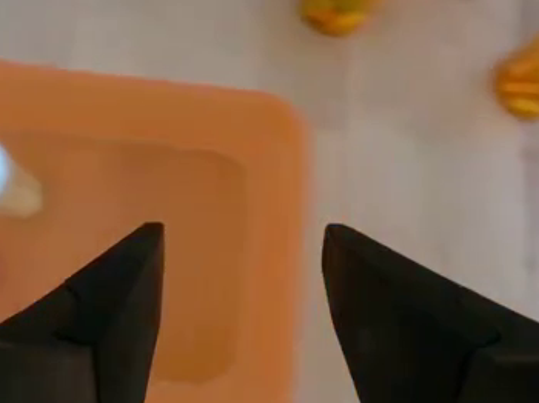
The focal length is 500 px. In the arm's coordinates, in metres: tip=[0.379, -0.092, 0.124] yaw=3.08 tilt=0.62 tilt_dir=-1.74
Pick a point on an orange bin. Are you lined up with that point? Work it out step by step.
Orange bin: pixel (241, 176)
Going straight down, the gripper lands at: (199, 278)
Offset right in the picture ≈ 0.021 m
Offset up in the picture ≈ 0.049 m
Picture right, in the arm's axes = (cos(yaw), sin(yaw)) = (cos(3.08), sin(3.08)) = (-0.998, 0.062)
Picture up, in the arm's axes = (-sin(yaw), cos(yaw)) = (-0.062, -0.998)
Move = offset right * picture right + offset up * picture up = 0.021 * (-0.998, 0.062) + 0.049 * (-0.062, -0.998) = (-0.024, -0.048) m
New position = tip + move = (0.379, -0.092) + (-0.024, -0.048) = (0.355, -0.140) m
Distance to move = sqrt((-0.024)^2 + (-0.048)^2) = 0.054 m
Lined up (within 0.02 m)? 0.054 >= 0.02, so no
